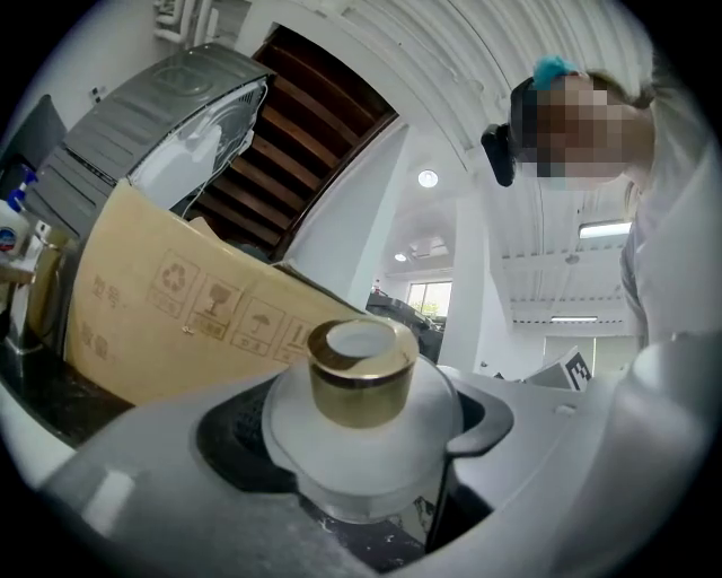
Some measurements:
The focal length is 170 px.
| the point at [271, 347]-the point at [230, 186] closer to camera | the point at [271, 347] |
| the point at [491, 225] z distance from camera | 1.97m |
| the point at [407, 256] compared to the point at [384, 146], nearer | the point at [384, 146] |
| the point at [456, 187] distance from viewpoint | 1.46m |
| camera range to the point at [283, 278] | 0.23m |
| the point at [456, 187]–the point at [283, 278] distance | 1.93m |
